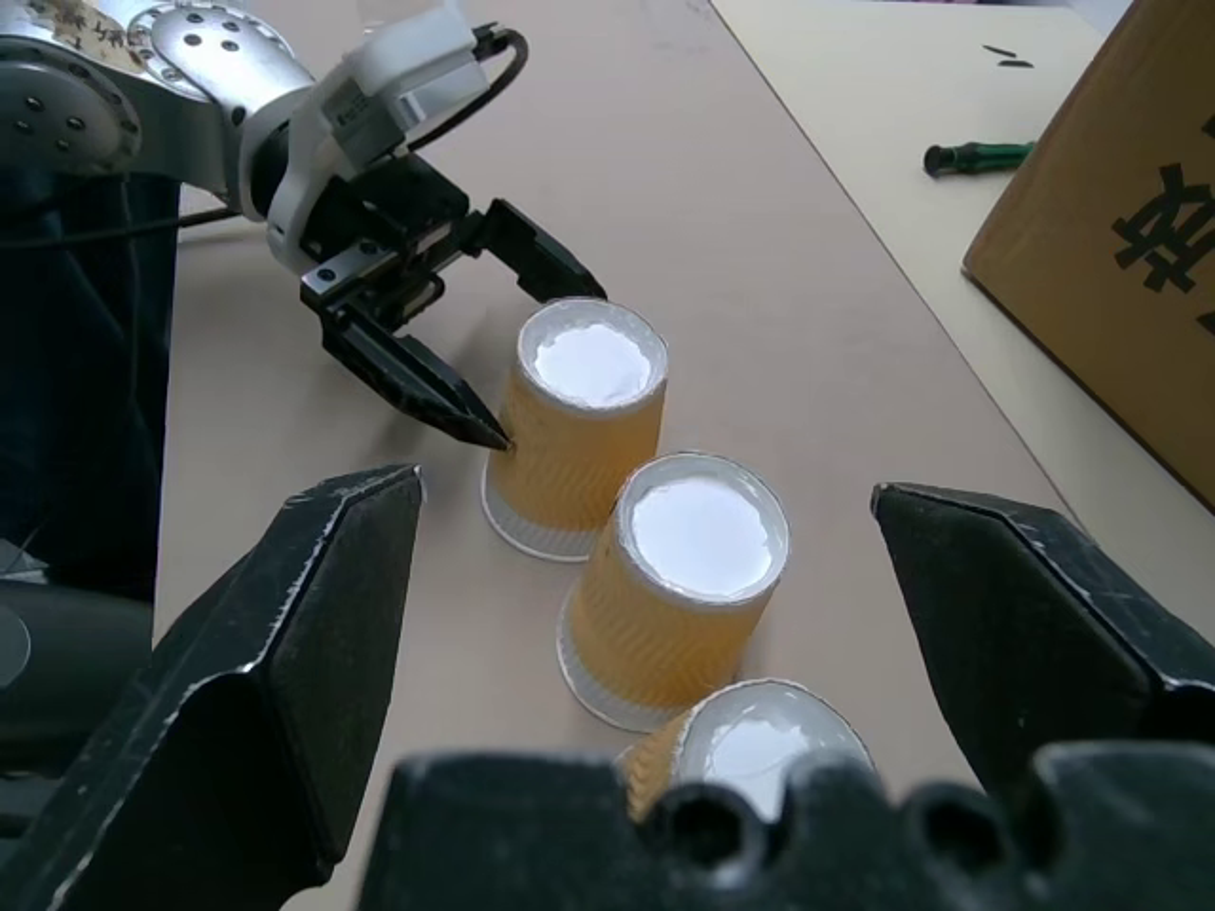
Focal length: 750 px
Query: From where this photo was taken, how far away is the top cup at (x=589, y=378)? Answer in m. Digits only.
Result: 0.258
Query: What gripper opening do I need for the top cup at (x=589, y=378)? Answer in m. Digits only.
Result: 0.058
Query: How long do you think the top cup at (x=589, y=378) is? Answer in m. Digits only.
Result: 0.104
